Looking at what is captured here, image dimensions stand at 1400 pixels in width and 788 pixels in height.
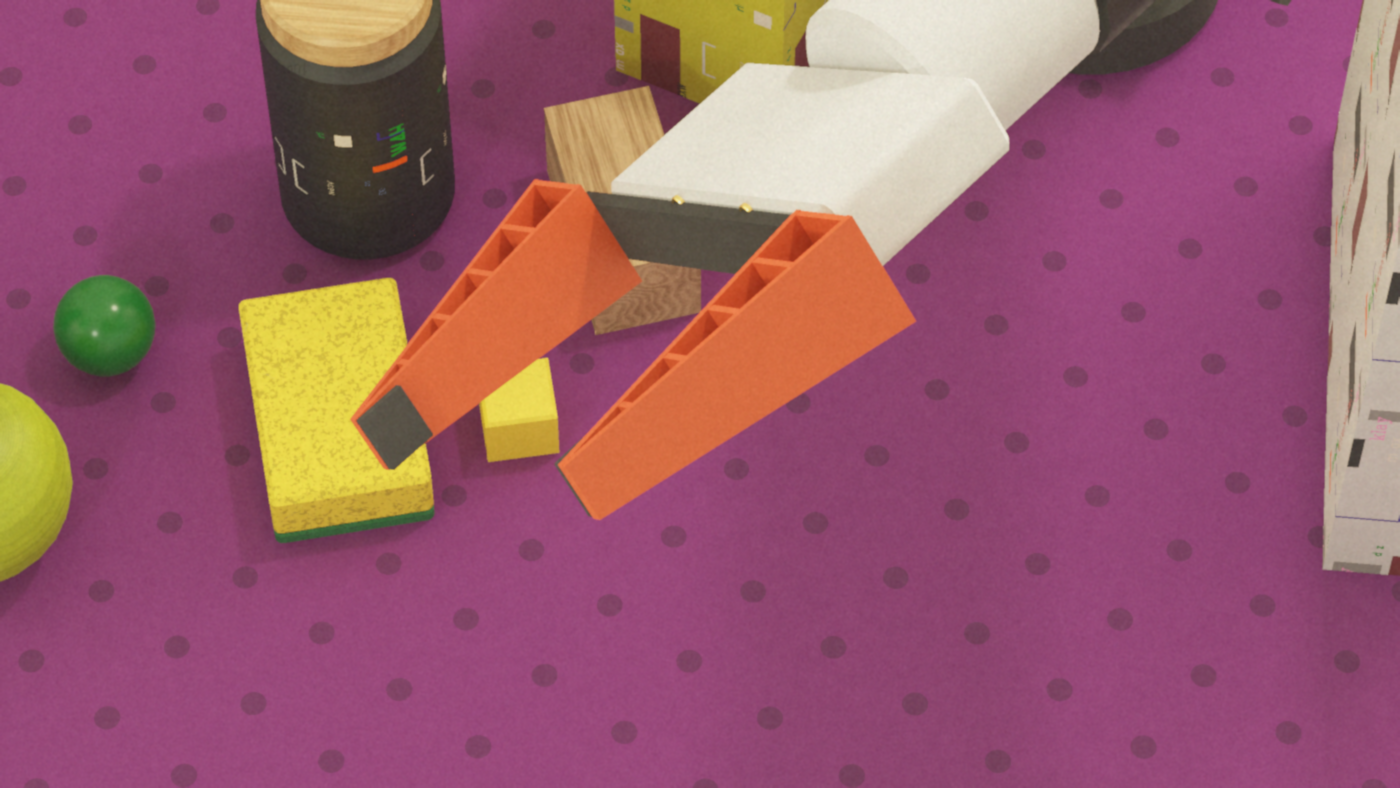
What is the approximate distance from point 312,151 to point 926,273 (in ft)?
0.757

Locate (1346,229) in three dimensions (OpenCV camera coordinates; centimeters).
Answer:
(22.9, -5.8, 159.1)

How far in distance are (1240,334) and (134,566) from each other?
406mm

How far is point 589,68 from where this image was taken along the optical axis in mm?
1692

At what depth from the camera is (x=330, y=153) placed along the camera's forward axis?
5.194 feet

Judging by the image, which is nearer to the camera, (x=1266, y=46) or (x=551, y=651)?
(x=551, y=651)

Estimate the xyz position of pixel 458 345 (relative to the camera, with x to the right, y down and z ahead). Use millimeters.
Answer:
(-66, -13, 1229)

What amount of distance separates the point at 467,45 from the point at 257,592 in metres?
0.247

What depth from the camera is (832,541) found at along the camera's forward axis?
5.190ft

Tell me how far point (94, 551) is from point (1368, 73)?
47.5 centimetres

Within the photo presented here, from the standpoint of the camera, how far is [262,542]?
1.582m

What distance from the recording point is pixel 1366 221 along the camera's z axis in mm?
1518

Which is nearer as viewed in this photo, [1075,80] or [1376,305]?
[1376,305]

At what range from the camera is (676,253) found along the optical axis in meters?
1.228

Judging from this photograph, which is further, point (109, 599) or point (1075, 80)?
point (1075, 80)

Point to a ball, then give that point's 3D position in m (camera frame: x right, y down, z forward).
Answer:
(104, 325), at (-0.211, -0.024, 1.590)

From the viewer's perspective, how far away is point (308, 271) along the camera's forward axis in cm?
164.3

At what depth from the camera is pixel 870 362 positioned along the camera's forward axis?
63.85 inches
